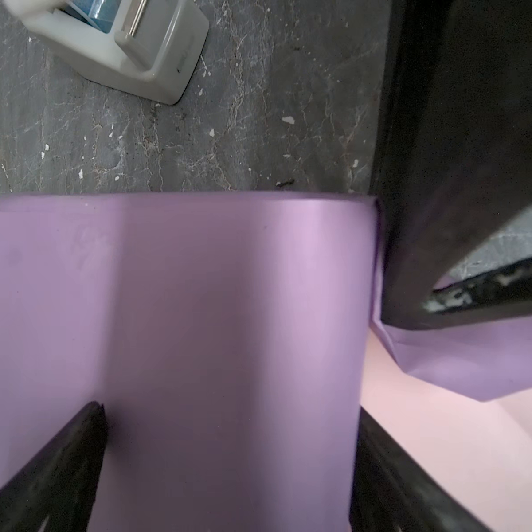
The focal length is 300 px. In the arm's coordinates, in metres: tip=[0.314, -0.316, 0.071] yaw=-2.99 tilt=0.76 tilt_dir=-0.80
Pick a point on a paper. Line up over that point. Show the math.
Paper: at (164, 285)
Where the gripper would land: (219, 424)
Error right in the picture ≈ -0.005 m
Error up in the picture ≈ 0.041 m
Picture right, in the arm's axes = (cos(yaw), sin(yaw)) = (cos(-2.99), sin(-2.99)) = (-0.989, -0.151)
Picture up, in the arm's axes = (-sin(yaw), cos(yaw)) = (0.151, -0.989)
Move = error right · picture right + error up · picture up = -0.005 · (-0.989, -0.151) + 0.041 · (0.151, -0.989) = (0.011, -0.040) m
Target = tip + move = (0.314, -0.316) + (0.011, -0.040) = (0.325, -0.356) m
Length of the move = √(0.011² + (-0.040)²) = 0.041 m
Lined up before moving (within 0.02 m)? 0.041 ≥ 0.02, so no
